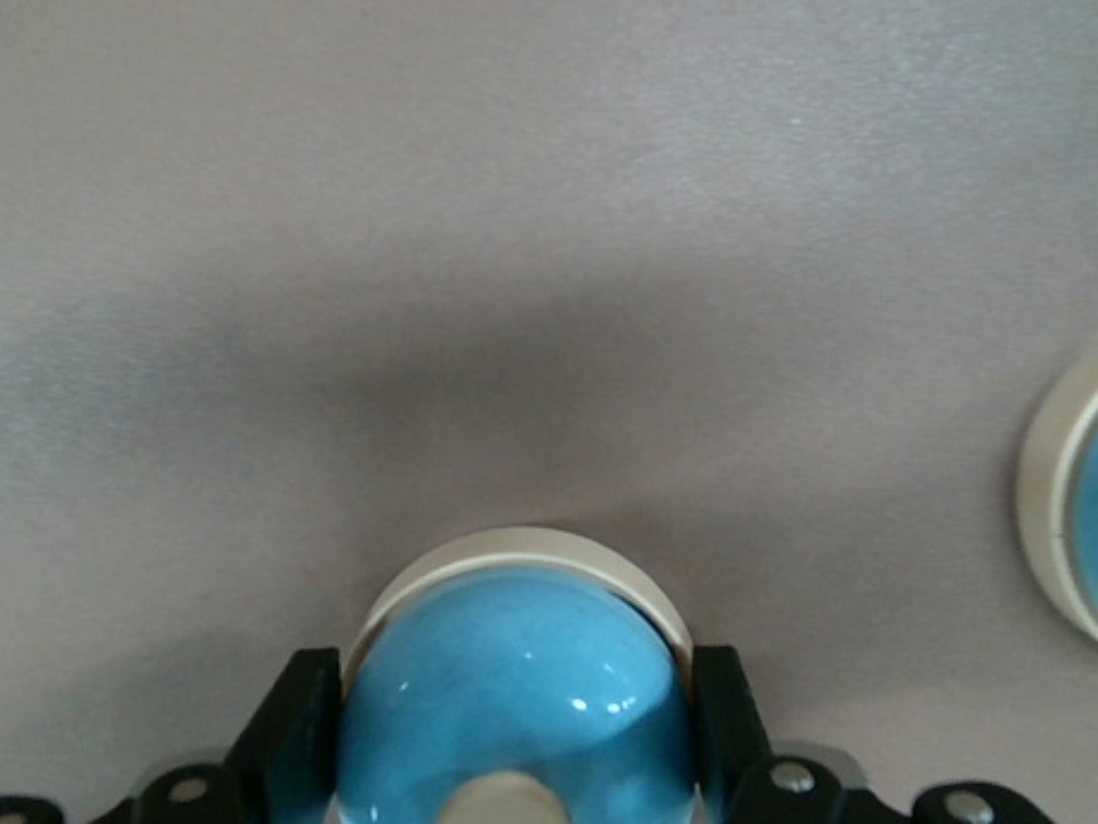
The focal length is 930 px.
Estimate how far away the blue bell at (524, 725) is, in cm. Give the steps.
Actual span: about 5.2 cm
Endpoints: (339, 725), (690, 725)
Apparent span = 690 - 339 = 351 px
Distance from the camera = focal length * actual span / apparent span = 930 * 5.2 / 351 = 13.8 cm
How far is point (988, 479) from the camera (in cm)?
15.9
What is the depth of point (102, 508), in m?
0.165
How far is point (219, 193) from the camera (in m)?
0.158
